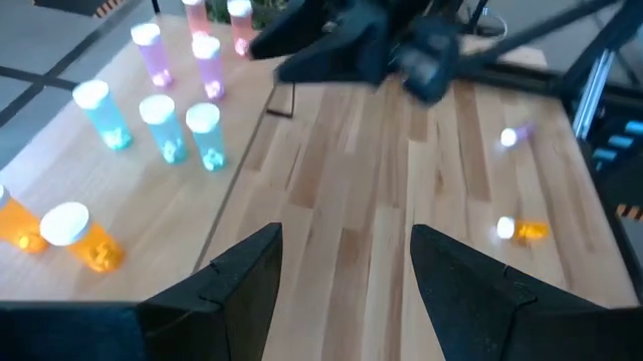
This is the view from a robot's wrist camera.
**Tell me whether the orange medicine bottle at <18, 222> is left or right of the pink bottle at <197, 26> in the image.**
left

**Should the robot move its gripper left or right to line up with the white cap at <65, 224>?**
left

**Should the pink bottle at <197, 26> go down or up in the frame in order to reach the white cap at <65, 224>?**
down

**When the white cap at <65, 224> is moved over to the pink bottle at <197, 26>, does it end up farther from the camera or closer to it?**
farther

